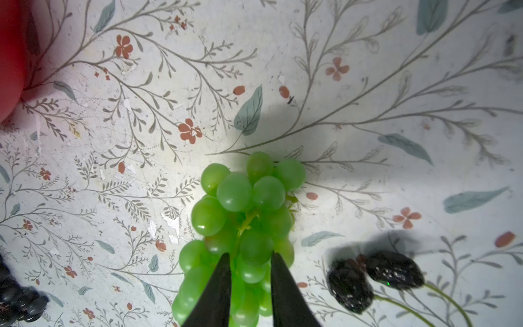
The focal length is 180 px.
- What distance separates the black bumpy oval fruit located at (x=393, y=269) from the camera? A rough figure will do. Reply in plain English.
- The depth is 11cm.
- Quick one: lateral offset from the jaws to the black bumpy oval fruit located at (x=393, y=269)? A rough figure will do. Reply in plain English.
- Maybe 9cm right.
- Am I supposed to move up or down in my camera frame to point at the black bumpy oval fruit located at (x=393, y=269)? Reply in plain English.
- The answer is down.
